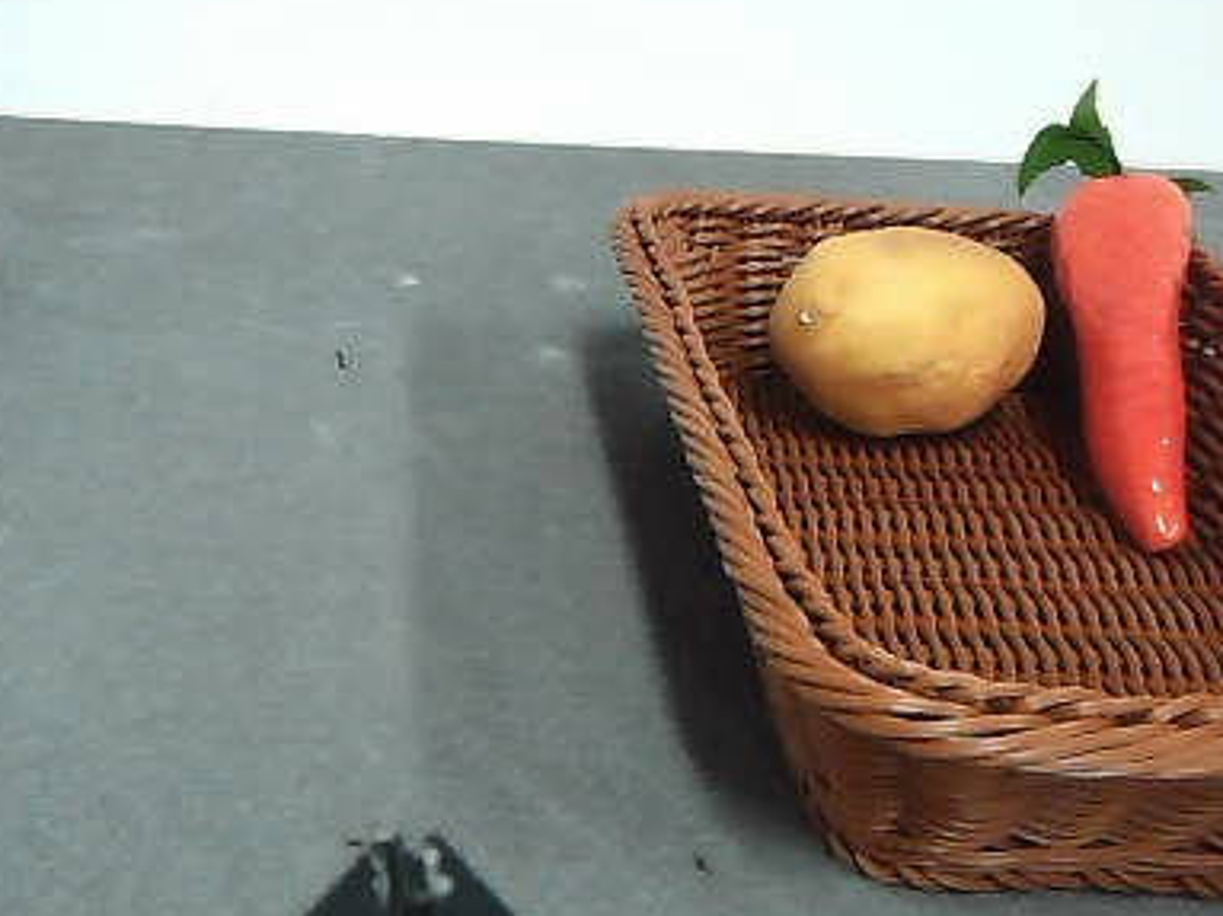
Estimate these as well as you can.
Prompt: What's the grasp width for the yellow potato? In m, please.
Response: 0.079 meters

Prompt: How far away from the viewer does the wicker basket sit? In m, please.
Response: 0.248 meters

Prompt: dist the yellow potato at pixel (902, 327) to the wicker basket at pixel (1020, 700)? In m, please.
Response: 0.192 meters

